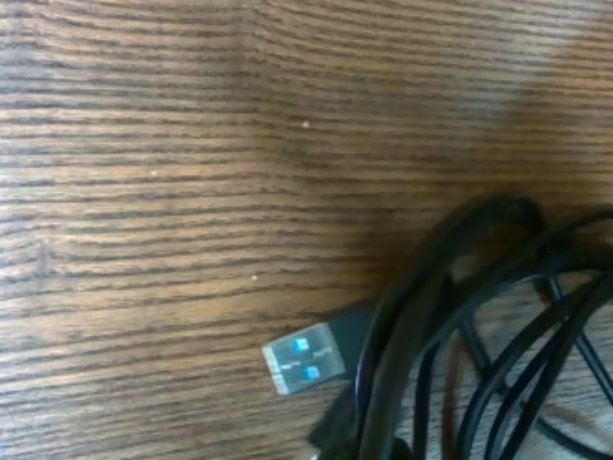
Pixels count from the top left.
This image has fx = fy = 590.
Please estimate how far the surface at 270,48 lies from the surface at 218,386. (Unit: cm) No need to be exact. 7 cm
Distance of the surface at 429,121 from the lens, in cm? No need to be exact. 13 cm
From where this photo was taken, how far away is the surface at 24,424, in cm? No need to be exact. 11 cm
